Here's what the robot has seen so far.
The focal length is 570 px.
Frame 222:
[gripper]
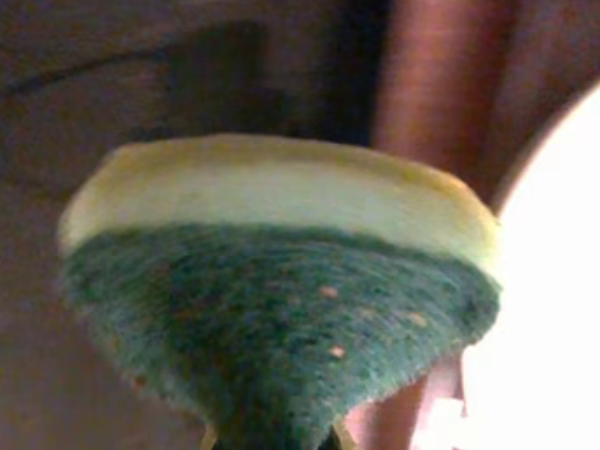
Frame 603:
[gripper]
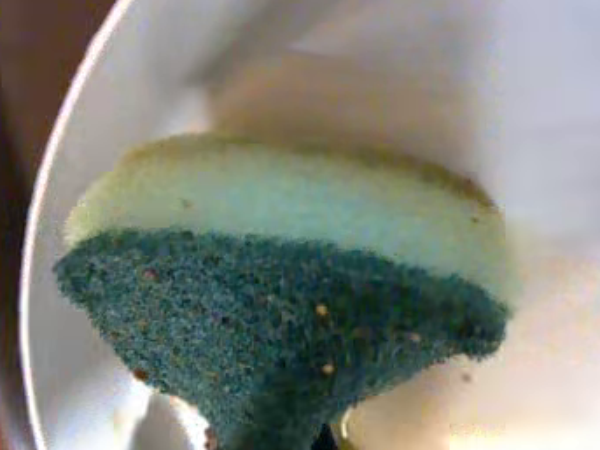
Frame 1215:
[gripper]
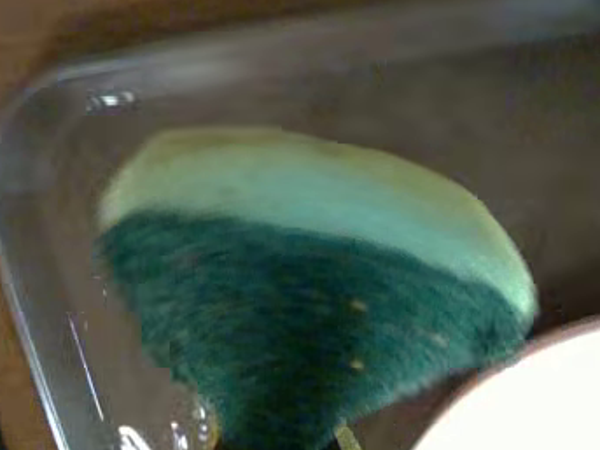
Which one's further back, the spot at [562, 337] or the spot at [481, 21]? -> spot at [562, 337]
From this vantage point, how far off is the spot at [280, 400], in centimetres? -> 6.8
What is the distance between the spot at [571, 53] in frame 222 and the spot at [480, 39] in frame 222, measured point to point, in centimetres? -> 3.0
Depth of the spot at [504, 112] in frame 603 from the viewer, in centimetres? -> 8.1
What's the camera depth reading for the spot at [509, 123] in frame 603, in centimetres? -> 8.1
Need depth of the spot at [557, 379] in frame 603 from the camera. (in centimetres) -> 8.8
